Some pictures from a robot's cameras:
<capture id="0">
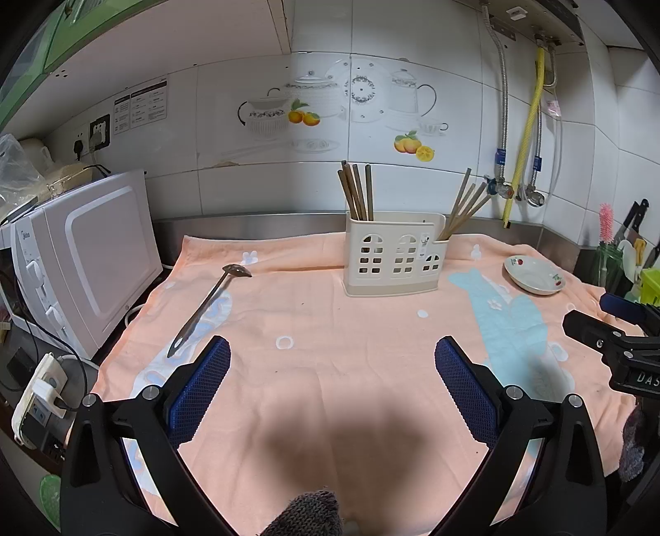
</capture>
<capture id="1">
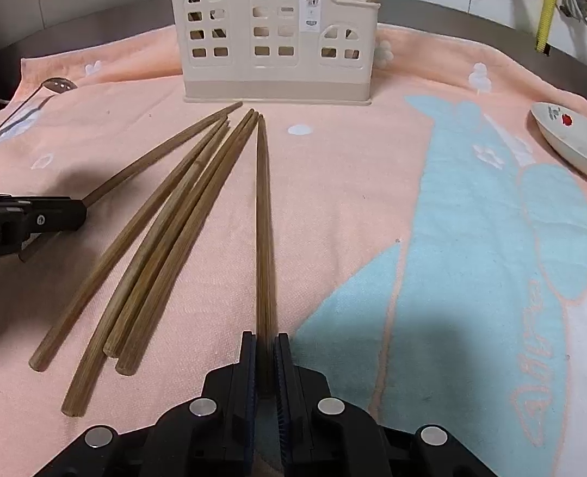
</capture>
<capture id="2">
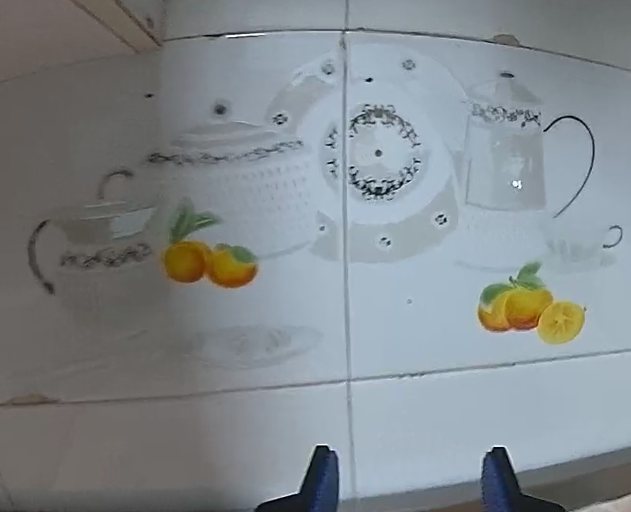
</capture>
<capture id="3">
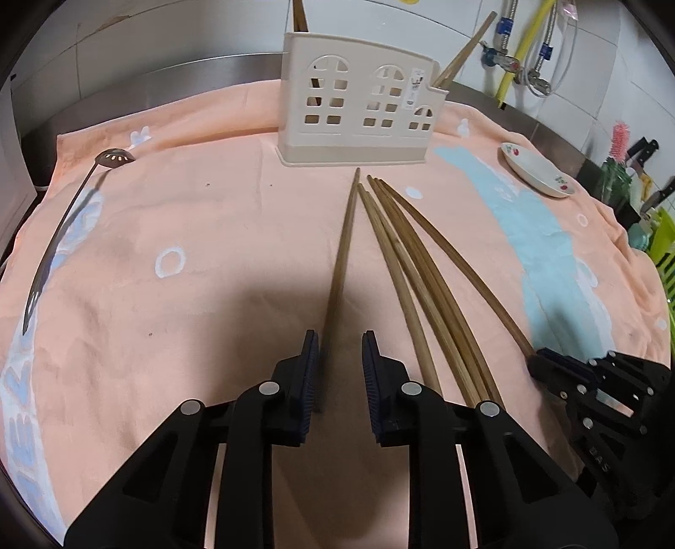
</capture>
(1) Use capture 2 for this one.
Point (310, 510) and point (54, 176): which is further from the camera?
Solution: point (54, 176)
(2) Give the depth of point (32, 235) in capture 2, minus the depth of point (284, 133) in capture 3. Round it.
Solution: 8 cm
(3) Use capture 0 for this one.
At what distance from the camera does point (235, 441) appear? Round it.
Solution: ~20 cm
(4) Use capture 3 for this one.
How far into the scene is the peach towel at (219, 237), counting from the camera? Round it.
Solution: ~18 cm
